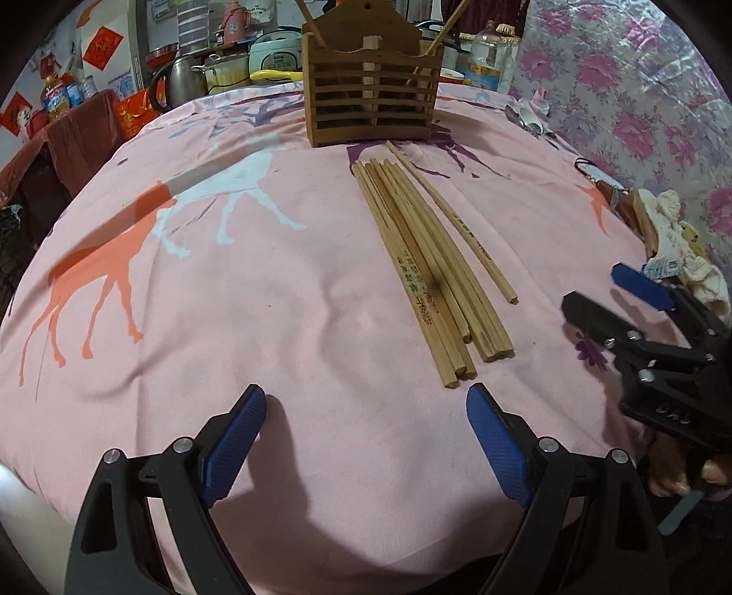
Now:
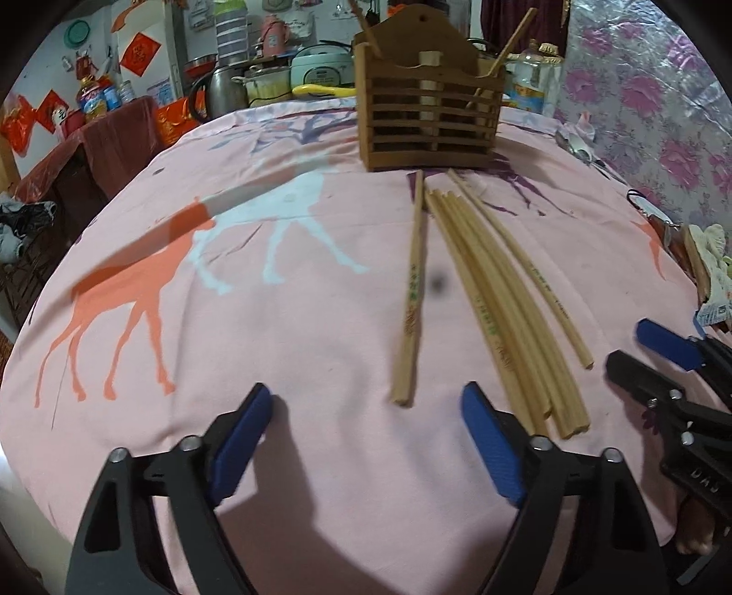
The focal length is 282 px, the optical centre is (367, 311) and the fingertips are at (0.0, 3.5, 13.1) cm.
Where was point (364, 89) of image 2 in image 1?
[308, 73]
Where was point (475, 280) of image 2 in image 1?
[400, 230]
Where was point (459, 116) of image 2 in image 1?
[398, 93]
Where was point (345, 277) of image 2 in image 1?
[286, 234]
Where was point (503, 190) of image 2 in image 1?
[439, 157]
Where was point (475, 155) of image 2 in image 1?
[414, 127]
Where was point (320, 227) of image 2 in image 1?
[267, 196]
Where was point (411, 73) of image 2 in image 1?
[351, 57]
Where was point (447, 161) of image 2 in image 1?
[387, 134]
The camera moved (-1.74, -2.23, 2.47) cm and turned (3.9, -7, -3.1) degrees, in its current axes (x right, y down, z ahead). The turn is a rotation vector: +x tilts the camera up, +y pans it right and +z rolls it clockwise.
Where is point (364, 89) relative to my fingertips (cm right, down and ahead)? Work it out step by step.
Match in image 1: (308, 73)
Lens distortion: too large to triangulate
Depth ~ 19.7 cm
Right of the camera ~ -0.3 cm
Down from the camera ~ -20.2 cm
From the fingertips = (right, down, depth) - fingertips = (-0.3, -20.2, 19.7) - (0.0, 3.5, 13.1) = (-0.3, -23.7, 6.6) cm
Between the fingers? no
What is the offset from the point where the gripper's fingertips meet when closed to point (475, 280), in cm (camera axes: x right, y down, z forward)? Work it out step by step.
Match in image 1: (400, 230)
Lens distortion: too large to triangulate
Depth ~ 16.2 cm
Right of the camera ~ 6.5 cm
Down from the camera ~ -1.9 cm
From the fingertips = (right, down, depth) - fingertips = (6.5, -1.9, 16.2) - (0.0, 3.5, 13.1) = (6.5, -5.4, 3.1) cm
Between the fingers? no
